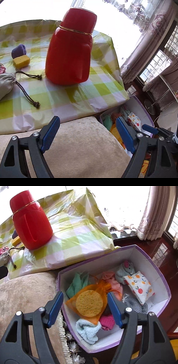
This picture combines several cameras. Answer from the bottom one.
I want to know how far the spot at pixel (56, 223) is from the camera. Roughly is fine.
35 cm
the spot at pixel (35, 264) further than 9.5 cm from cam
yes
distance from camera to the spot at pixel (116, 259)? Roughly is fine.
30 cm
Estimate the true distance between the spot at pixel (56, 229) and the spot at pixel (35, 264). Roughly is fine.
19 cm
